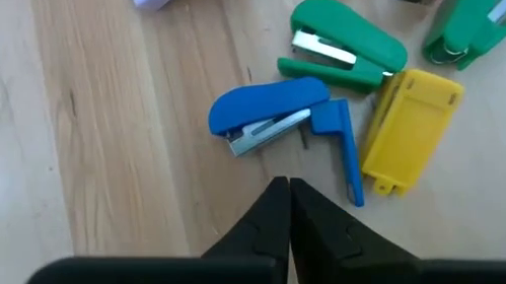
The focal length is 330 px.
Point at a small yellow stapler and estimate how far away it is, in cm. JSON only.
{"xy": [421, 97], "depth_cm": 9.5}
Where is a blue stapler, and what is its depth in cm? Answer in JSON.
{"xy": [256, 113], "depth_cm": 10.5}
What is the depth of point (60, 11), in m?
0.134
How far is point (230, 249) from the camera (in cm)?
6.1
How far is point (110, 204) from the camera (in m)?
0.123
